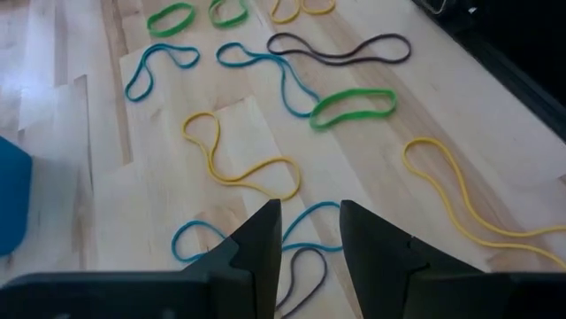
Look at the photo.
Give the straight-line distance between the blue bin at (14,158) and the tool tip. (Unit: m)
I estimate 0.323 m.
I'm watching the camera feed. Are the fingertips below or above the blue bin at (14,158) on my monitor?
The fingertips appear below the blue bin at (14,158) in the picture.
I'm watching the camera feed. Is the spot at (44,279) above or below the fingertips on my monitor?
In the picture, the spot at (44,279) is below the fingertips.
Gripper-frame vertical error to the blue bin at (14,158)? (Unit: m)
Move 0.036 m down.
